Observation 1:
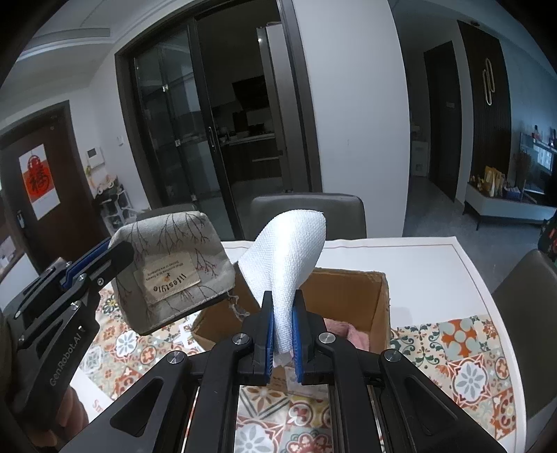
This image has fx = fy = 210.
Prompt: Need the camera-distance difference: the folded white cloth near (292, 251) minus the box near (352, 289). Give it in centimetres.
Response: -17.1

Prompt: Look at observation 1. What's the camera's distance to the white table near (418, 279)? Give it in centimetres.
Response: 41.6

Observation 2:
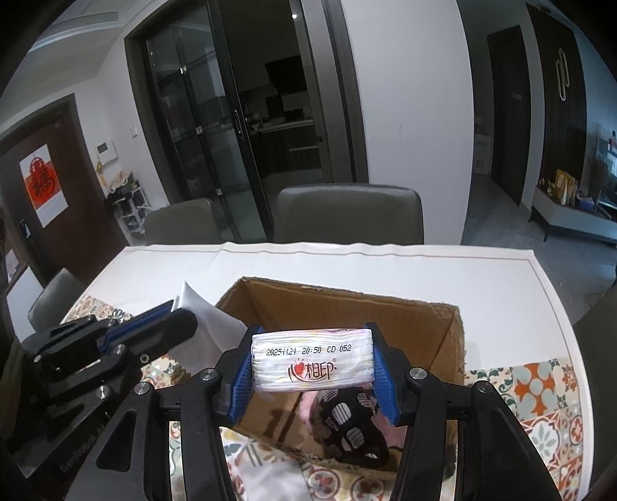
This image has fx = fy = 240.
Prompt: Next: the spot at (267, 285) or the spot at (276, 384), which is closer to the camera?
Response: spot at (276, 384)

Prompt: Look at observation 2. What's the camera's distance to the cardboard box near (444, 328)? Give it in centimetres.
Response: 19.1

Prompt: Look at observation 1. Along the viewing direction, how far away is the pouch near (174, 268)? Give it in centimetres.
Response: 14.4

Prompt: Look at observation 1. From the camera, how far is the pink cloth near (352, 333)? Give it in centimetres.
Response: 28.4

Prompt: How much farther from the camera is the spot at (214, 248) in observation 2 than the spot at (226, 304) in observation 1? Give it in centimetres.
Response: 31.8

